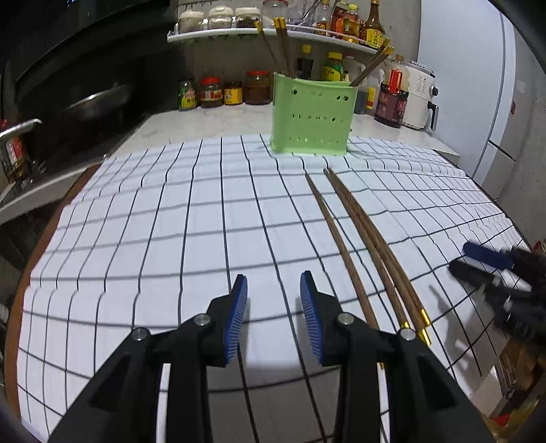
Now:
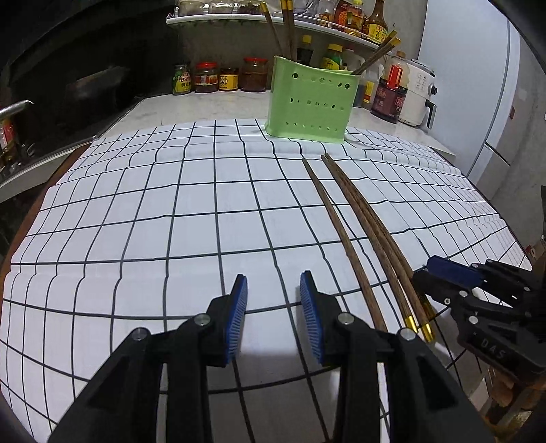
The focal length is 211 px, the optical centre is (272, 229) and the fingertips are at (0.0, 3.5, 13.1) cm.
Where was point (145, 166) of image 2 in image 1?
[157, 186]
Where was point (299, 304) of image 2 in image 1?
[299, 313]
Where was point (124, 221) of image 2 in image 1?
[139, 239]
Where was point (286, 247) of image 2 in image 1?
[289, 261]
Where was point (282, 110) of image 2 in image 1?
[285, 126]
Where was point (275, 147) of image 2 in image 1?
[278, 164]
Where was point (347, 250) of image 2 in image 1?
[346, 262]
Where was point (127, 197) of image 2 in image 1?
[141, 216]
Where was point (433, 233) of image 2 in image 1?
[433, 240]
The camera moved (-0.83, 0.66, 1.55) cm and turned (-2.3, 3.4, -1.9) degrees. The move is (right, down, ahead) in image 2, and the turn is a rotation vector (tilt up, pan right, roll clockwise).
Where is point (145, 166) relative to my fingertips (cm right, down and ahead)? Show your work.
Same point in image 1: (157, 186)
Lens distortion: too large to triangulate
Depth by eye ≈ 21.9 cm
Right of the camera ≈ -15.7 cm
Down from the camera ≈ -7.8 cm
Offset = (right, down, depth) − fingertips = (-15.7, -7.8, 21.9) − (0.0, 3.5, 13.1) = (-15.7, -11.3, 8.8) cm
If I closed now, would that point be between the fingertips? no
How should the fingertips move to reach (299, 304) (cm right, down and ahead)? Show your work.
Same point in image 1: (299, 313)
Lens distortion: too large to triangulate
Depth by eye ≈ 13.1 cm
Right of the camera ≈ 1.8 cm
Down from the camera ≈ 4.9 cm
Offset = (right, down, depth) − fingertips = (1.8, 4.9, 13.1) − (0.0, 3.5, 13.1) = (1.8, 1.4, 0.0) cm
If I closed now, would that point be between the fingertips? maybe
